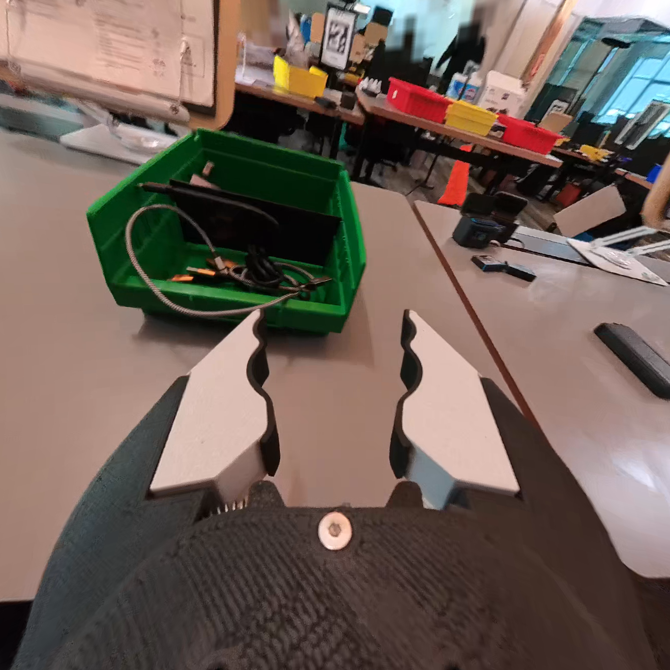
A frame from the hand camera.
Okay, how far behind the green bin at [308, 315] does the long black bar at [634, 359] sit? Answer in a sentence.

The gap is 15.0 centimeters.

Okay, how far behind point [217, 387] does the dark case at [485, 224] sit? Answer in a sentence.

The gap is 48.8 centimeters.

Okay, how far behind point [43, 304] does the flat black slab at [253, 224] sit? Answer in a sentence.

The gap is 8.6 centimeters.

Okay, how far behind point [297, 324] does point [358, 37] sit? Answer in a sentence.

The gap is 330.1 centimeters.

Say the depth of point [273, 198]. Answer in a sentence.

It's 45.5 centimeters away.

